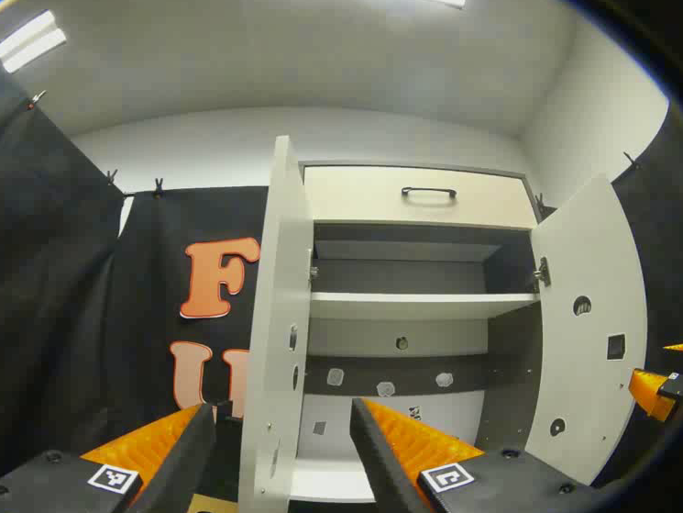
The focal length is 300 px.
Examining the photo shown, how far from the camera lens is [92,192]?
82.8 cm

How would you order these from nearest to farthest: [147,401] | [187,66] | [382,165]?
[382,165] → [147,401] → [187,66]

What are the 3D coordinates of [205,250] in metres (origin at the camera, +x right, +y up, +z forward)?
(-0.482, 0.030, 0.967)

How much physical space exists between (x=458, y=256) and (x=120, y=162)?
1986 mm

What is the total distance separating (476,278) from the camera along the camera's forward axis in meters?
0.672

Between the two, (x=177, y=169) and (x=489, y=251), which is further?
(x=177, y=169)

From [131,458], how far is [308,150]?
5.445ft

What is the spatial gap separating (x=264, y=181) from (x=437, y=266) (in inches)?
41.52

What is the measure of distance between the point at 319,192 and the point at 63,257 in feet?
3.024

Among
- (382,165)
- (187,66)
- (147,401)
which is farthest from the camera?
(187,66)

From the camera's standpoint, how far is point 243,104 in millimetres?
1687

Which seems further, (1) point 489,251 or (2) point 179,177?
(2) point 179,177

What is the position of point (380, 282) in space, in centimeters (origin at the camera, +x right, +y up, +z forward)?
(9.1, -6.5, 66.3)

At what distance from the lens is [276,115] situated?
5.452 ft

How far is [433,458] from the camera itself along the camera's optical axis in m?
0.079

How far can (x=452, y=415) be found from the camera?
21.78 inches

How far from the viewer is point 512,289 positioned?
53.7 centimetres

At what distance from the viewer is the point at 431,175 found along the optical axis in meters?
0.499

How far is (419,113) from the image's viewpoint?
1754mm

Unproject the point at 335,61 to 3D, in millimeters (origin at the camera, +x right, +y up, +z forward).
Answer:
(46, 1329, 1401)

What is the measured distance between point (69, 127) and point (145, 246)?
188.3 cm

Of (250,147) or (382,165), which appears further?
(250,147)

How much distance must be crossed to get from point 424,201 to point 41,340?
1.104m
